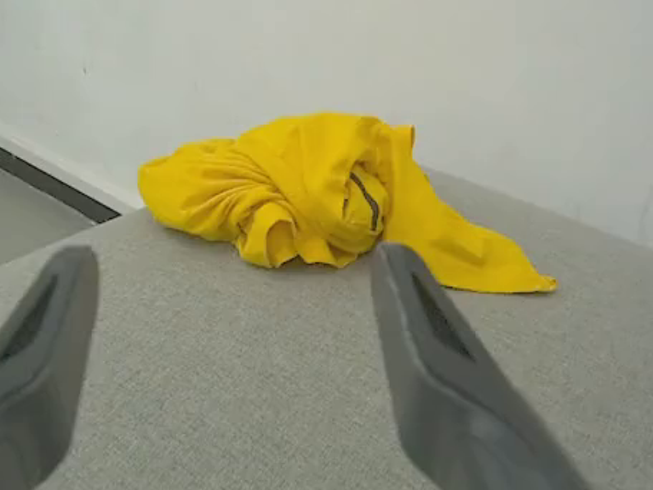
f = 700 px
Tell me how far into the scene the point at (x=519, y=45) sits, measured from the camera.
Approximately 72.1 centimetres
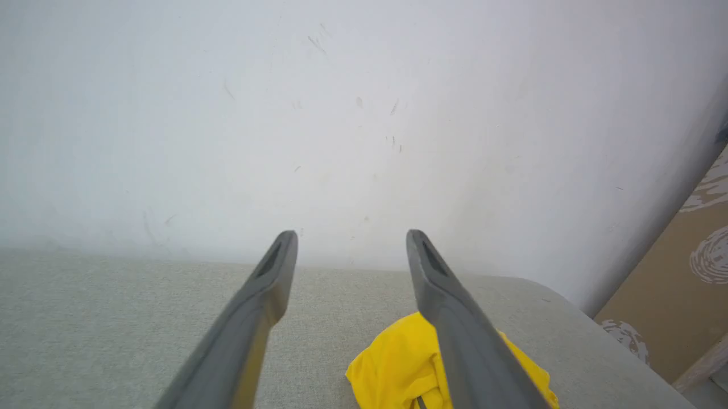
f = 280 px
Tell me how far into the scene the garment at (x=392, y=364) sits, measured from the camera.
Approximately 22.5 centimetres
